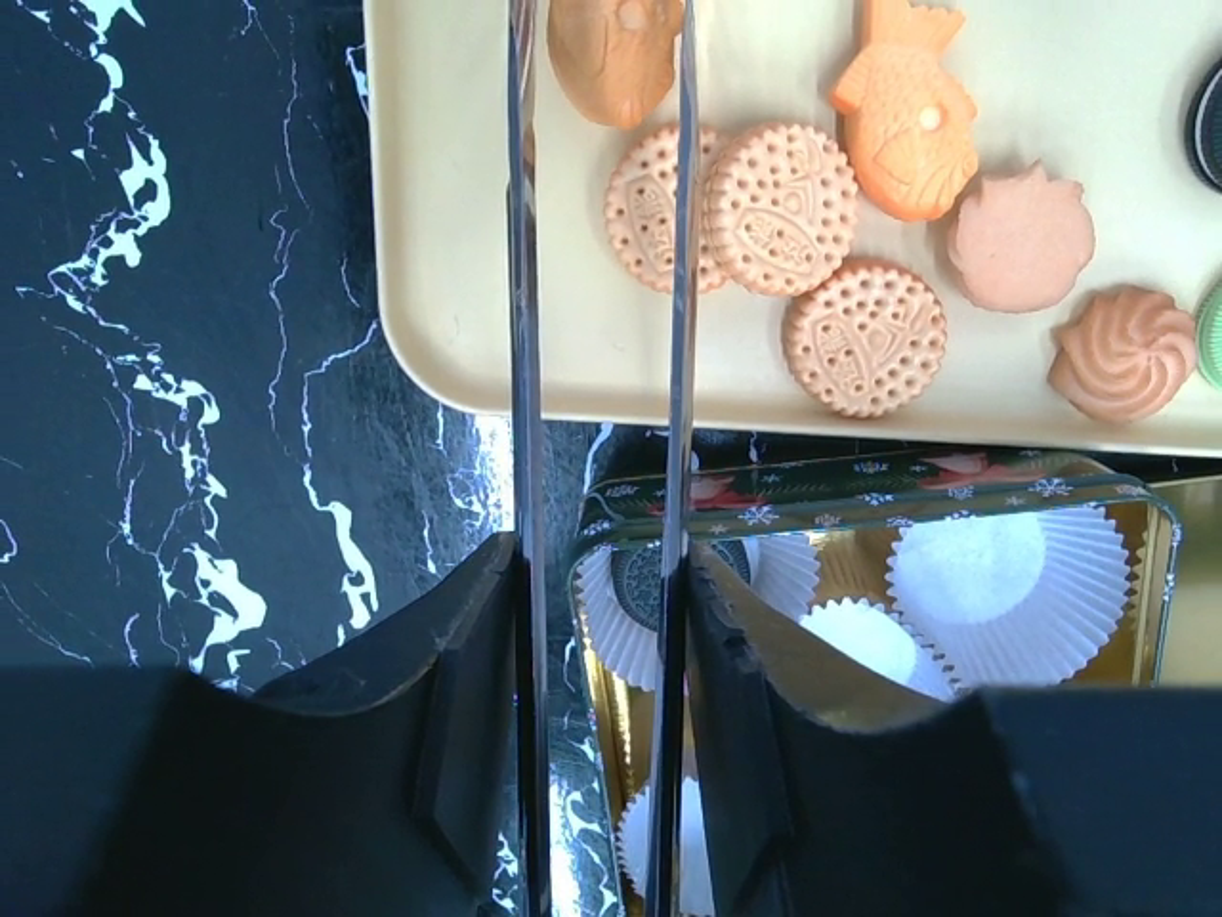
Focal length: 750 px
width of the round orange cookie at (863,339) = 4.6 centimetres
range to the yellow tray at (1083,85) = 21.1 centimetres
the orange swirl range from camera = 22.2 centimetres
